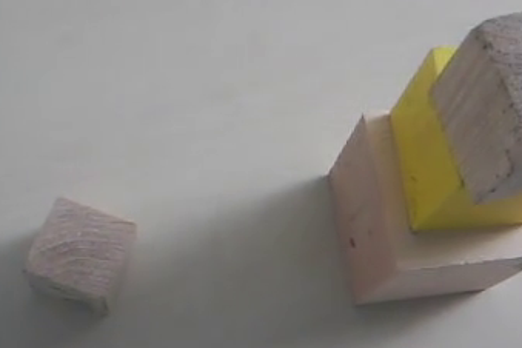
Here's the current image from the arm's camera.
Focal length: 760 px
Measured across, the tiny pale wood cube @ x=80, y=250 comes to 4 cm.
